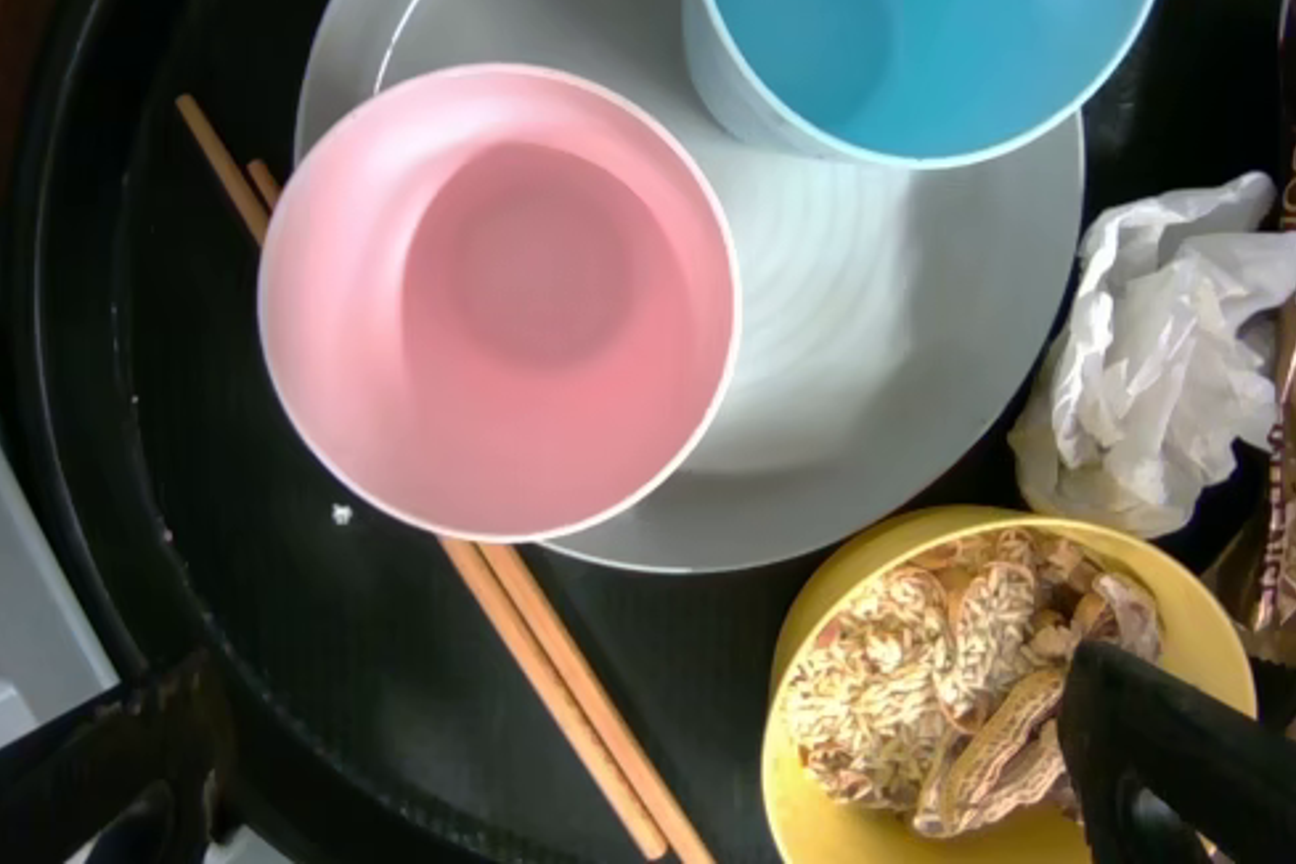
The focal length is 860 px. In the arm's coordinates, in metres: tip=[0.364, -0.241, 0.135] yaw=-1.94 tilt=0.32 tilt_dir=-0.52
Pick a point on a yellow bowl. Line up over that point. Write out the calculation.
Yellow bowl: pixel (836, 822)
Going straight down, the gripper lands at: (621, 440)
Gap right in the picture ≈ 0.059 m
Gap up in the picture ≈ -0.104 m
Picture right, in the arm's axes = (cos(yaw), sin(yaw)) = (cos(-1.94), sin(-1.94)) = (-0.361, -0.933)
Picture up, in the arm's axes = (-sin(yaw), cos(yaw)) = (0.933, -0.361)
Move = gap right × picture right + gap up × picture up = 0.059 × (-0.361, -0.933) + (-0.104) × (0.933, -0.361) = (-0.118, -0.018) m
New position = tip + move = (0.364, -0.241) + (-0.118, -0.018) = (0.246, -0.259) m
Distance to move = √((-0.118)² + (-0.018)²) = 0.119 m
Lined up before the move (within 0.02 m)? 0.119 ≥ 0.02, so no
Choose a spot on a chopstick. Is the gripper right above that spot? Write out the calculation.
Chopstick: pixel (494, 571)
Going straight down, the gripper lands at: (621, 440)
Gap right in the picture ≈ -0.035 m
Gap up in the picture ≈ -0.036 m
Picture right, in the arm's axes = (cos(yaw), sin(yaw)) = (cos(-1.94), sin(-1.94)) = (-0.361, -0.933)
Picture up, in the arm's axes = (-sin(yaw), cos(yaw)) = (0.933, -0.361)
Move = gap right × picture right + gap up × picture up = -0.035 × (-0.361, -0.933) + (-0.036) × (0.933, -0.361) = (-0.021, 0.046) m
New position = tip + move = (0.364, -0.241) + (-0.021, 0.046) = (0.343, -0.195) m
Distance to move = √((-0.021)² + 0.046²) = 0.051 m
Lined up (within 0.02 m)? 0.051 ≥ 0.02, so no
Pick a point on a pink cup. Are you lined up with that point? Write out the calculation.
Pink cup: pixel (499, 271)
Going straight down, the gripper lands at: (621, 440)
Gap right in the picture ≈ -0.031 m
Gap up in the picture ≈ 0.045 m
Picture right, in the arm's axes = (cos(yaw), sin(yaw)) = (cos(-1.94), sin(-1.94)) = (-0.361, -0.933)
Picture up, in the arm's axes = (-sin(yaw), cos(yaw)) = (0.933, -0.361)
Move = gap right × picture right + gap up × picture up = -0.031 × (-0.361, -0.933) + 0.045 × (0.933, -0.361) = (0.053, 0.013) m
New position = tip + move = (0.364, -0.241) + (0.053, 0.013) = (0.417, -0.228) m
Distance to move = √(0.053² + 0.013²) = 0.055 m
Lined up (within 0.02 m)? 0.055 ≥ 0.02, so no
